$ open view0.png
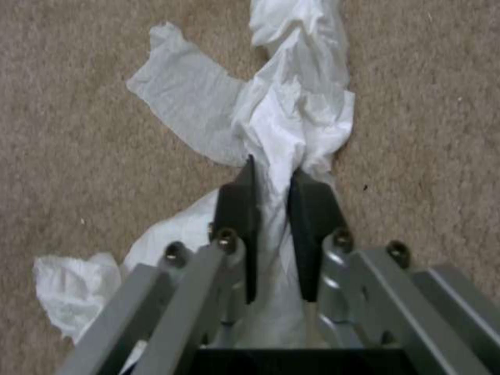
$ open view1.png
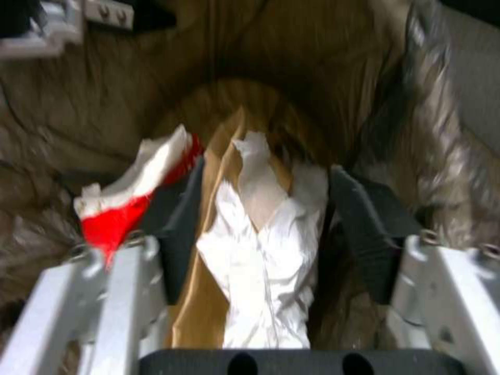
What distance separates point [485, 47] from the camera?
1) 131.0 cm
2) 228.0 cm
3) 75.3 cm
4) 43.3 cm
4
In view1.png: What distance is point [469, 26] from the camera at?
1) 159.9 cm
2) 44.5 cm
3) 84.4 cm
2
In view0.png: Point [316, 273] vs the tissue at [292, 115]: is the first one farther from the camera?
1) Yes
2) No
2
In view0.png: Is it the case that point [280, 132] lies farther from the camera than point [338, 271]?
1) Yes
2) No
1
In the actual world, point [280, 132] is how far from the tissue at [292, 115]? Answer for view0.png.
1.0 cm
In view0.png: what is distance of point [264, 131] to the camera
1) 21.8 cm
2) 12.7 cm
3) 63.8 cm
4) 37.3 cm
2
